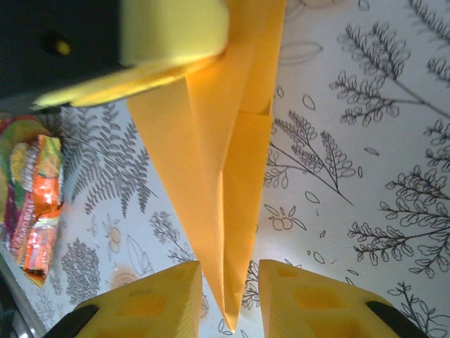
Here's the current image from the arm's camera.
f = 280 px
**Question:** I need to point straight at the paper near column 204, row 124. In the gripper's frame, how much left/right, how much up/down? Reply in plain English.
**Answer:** It's 1.0 cm to the left and 4.1 cm up in the gripper's frame.

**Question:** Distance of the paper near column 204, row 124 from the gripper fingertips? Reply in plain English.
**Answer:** 5.7 cm from the fingertips.

